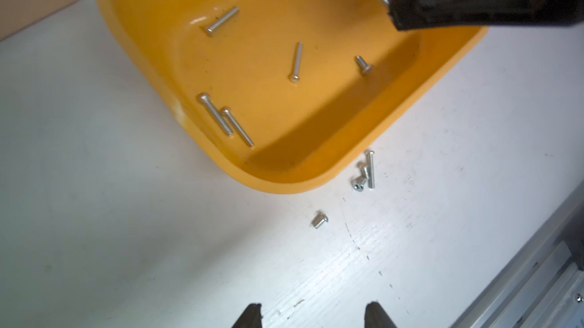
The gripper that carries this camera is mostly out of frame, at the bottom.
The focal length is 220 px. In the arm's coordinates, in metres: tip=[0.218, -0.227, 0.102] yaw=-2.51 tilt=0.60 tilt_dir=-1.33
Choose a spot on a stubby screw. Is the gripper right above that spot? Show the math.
Stubby screw: at (367, 68)
Spot straight below the gripper: (287, 261)
Error right in the picture ~ 0.070 m
Error up in the picture ~ 0.160 m
Picture right, in the arm's axes = (cos(yaw), sin(yaw)) = (cos(-2.51), sin(-2.51)) = (-0.807, -0.590)
Picture up, in the arm's axes = (-sin(yaw), cos(yaw)) = (0.590, -0.807)
Move = error right * picture right + error up * picture up = 0.070 * (-0.807, -0.590) + 0.160 * (0.590, -0.807) = (0.038, -0.170) m
New position = tip + move = (0.218, -0.227) + (0.038, -0.170) = (0.256, -0.397) m
Length of the move = sqrt(0.038**2 + (-0.170)**2) = 0.174 m
Lined up (within 0.02 m)? 0.174 >= 0.02, so no
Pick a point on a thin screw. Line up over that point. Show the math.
Thin screw: at (205, 98)
Spot straight below the gripper: (287, 261)
Error right in the picture ~ -0.065 m
Error up in the picture ~ 0.118 m
Picture right, in the arm's axes = (cos(yaw), sin(yaw)) = (cos(-2.51), sin(-2.51)) = (-0.807, -0.590)
Picture up, in the arm's axes = (-sin(yaw), cos(yaw)) = (0.590, -0.807)
Move = error right * picture right + error up * picture up = -0.065 * (-0.807, -0.590) + 0.118 * (0.590, -0.807) = (0.122, -0.057) m
New position = tip + move = (0.218, -0.227) + (0.122, -0.057) = (0.340, -0.284) m
Length of the move = sqrt(0.122**2 + (-0.057)**2) = 0.135 m
Lined up before moving (within 0.02 m)? 0.135 >= 0.02, so no
